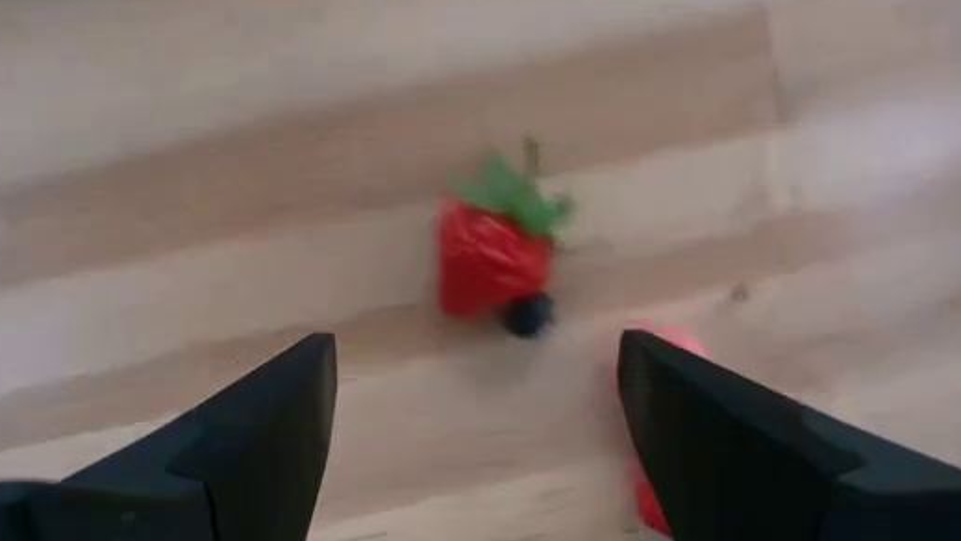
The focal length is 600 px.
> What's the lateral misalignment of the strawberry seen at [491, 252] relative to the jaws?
Right 5mm
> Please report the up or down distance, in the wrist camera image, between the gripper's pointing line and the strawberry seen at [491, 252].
Up 5mm
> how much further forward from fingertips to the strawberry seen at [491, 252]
Approx. 42mm
